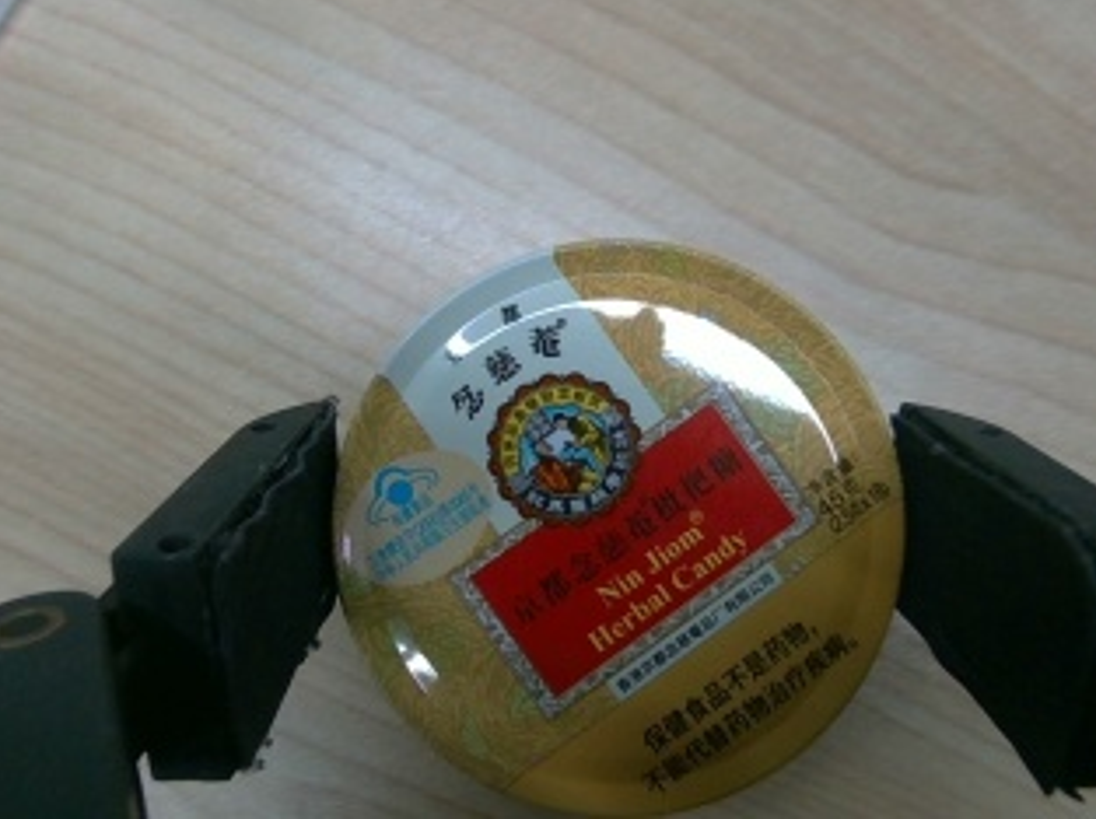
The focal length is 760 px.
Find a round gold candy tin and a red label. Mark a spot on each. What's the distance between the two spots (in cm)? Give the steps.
Round gold candy tin: at (621, 495), depth ≈ 8.0 cm
Red label: at (590, 582), depth ≈ 8.0 cm
Difference across the image ≈ 1.0 cm
Depth difference = 8.0 − 8.0 = 0.0 cm
Distance = √(difference across the image² + depth difference²) = √(1.0² + 0.0²) = 1.0 cm
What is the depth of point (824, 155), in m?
0.12
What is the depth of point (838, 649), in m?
0.08
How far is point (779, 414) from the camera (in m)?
0.08
